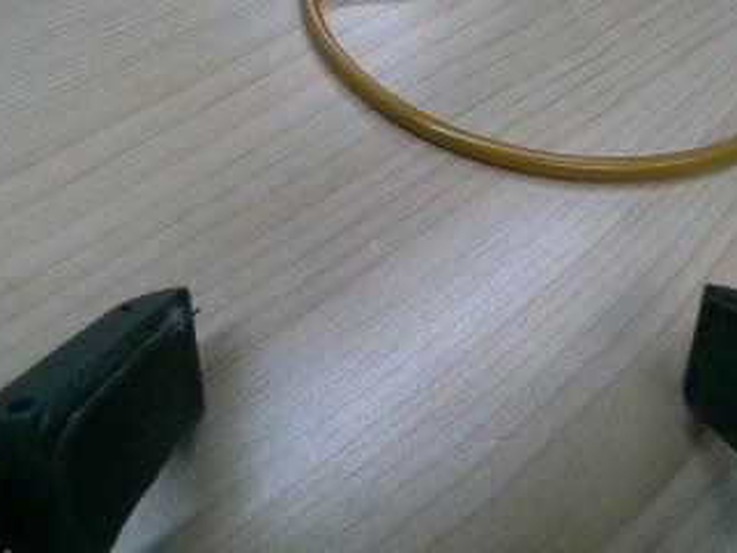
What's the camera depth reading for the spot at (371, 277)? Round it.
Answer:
14 centimetres.
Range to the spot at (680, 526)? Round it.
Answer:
11 centimetres.
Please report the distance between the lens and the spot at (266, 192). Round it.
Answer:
15 centimetres.
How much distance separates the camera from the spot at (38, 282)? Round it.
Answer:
14 centimetres.
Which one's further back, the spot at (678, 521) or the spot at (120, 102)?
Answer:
The spot at (120, 102).
